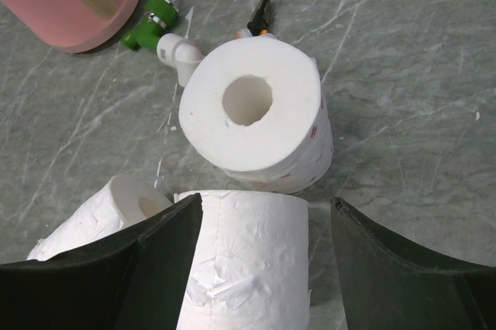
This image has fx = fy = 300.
The approach depth from the fingertips to the plain white paper roll at x=127, y=201 is about 6.1 cm.
Relative to the gripper, the plain white paper roll at x=127, y=201 is on the left.
